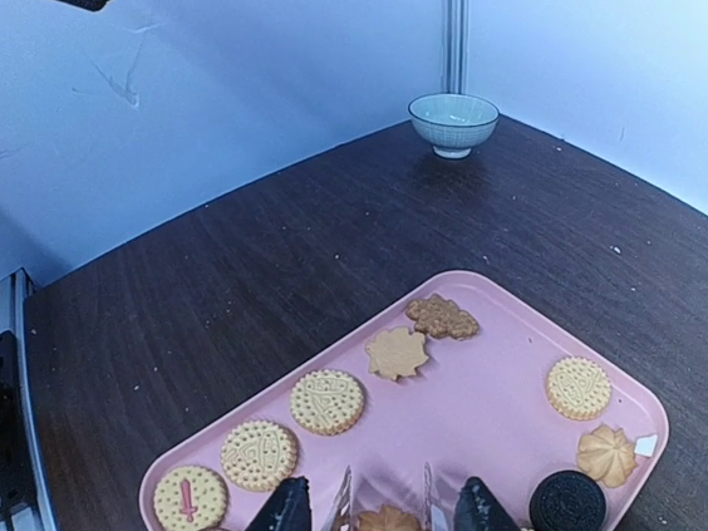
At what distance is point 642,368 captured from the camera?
0.880ft

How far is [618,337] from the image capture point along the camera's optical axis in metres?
0.293

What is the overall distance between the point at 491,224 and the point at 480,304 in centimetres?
11.5

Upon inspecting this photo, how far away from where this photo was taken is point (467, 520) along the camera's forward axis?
0.078 metres

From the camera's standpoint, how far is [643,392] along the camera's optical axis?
0.241 meters

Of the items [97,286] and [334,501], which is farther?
[97,286]

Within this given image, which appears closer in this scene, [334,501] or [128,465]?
[334,501]

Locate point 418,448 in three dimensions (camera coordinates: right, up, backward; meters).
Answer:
(0.039, -0.114, -0.246)

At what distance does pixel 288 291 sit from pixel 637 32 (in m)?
0.520

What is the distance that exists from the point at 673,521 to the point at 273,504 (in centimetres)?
26.4

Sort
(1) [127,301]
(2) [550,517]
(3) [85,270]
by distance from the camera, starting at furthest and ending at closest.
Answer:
(3) [85,270] > (1) [127,301] > (2) [550,517]

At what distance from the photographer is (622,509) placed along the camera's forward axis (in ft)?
0.613

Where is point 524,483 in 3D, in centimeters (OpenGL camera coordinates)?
(10.1, -13.2, -21.9)

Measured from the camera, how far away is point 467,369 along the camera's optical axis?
28.5 centimetres

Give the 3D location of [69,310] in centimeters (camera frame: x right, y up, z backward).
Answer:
(-28.8, -4.5, -36.4)

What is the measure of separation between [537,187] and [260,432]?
15.41 inches

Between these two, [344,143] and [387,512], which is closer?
[387,512]

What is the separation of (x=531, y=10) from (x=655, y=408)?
549mm

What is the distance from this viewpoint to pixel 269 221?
439 millimetres

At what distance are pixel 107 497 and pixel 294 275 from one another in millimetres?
240

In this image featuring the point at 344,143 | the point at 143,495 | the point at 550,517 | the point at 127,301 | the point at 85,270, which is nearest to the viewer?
the point at 550,517

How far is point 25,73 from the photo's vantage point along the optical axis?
1.071 ft

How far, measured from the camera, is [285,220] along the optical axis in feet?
1.443
